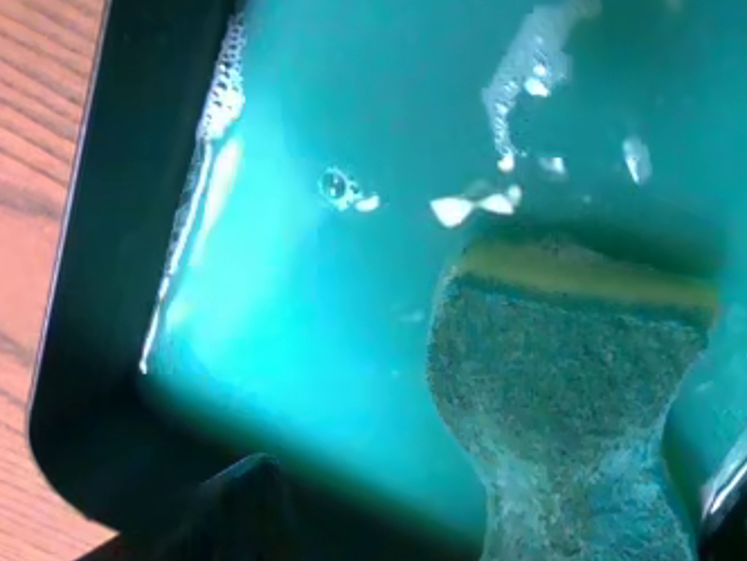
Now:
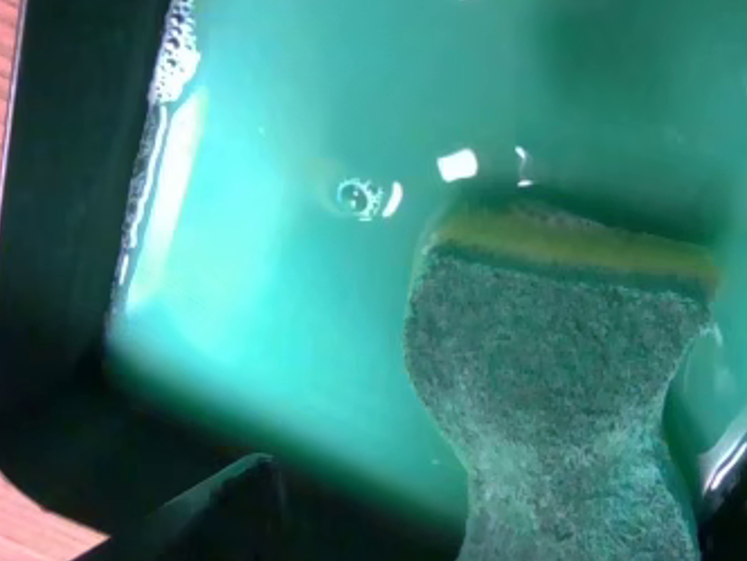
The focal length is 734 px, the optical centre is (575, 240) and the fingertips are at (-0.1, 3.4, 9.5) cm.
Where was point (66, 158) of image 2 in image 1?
[123, 189]
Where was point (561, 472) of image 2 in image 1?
[570, 489]
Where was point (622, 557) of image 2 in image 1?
out of view
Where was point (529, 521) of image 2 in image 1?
[541, 537]
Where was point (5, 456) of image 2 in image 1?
[51, 466]
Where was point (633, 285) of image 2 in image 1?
[637, 314]
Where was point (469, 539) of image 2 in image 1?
[486, 553]
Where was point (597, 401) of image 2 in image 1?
[603, 422]
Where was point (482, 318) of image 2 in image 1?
[498, 344]
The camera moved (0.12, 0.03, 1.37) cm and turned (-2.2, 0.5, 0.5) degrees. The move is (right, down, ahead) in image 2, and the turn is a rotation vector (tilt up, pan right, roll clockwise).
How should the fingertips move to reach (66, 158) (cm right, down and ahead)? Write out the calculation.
Match in image 1: (123, 189)
Lens distortion: small
Corrected for the turn = (123, 189) rotated by (2.2, -0.5, -0.5) degrees = (112, 164)
Shift in x = 112 − 66 = 46 px
Pixels from centre = 112 − 575 = -463 px
Depth = (focal length × move right − pixels from centre × move ahead) ÷ shift = (734 × 0.12 − (-463) × 1.37) ÷ 46 = (88.08 − (-634.31)) ÷ 46 = 722.39 ÷ 46 = 15.7 cm
Right of the camera = (x − centre x) × depth ÷ focal length = (66 − 575) × 15.7 ÷ 734 = -10.9 cm
Down from the camera = (y − centre y) × depth ÷ focal length = (158 − 240) × 15.7 ÷ 734 = -1.8 cm
Offset = (right, down, depth) − fingertips = (-10.9, -1.8, 15.7) − (-0.1, 3.4, 9.5) = (-10.8, -5.2, 6.2) cm
Between the fingers? no
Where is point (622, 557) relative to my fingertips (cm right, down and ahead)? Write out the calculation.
Match in image 1: out of view, so can't triangulate
Depth ≈ 18.1 cm
Right of the camera = (x − centre x) × depth ÷ focal length = (622 − 575) × 18.1 ÷ 734 = 1.2 cm
Down from the camera = (y − centre y) × depth ÷ focal length = (557 − 240) × 18.1 ÷ 734 = 7.8 cm
Offset = (right, down, depth) − fingertips = (1.2, 7.8, 18.1) − (-0.1, 3.4, 9.5) = (1.3, 4.4, 8.6) cm
Between the fingers? no
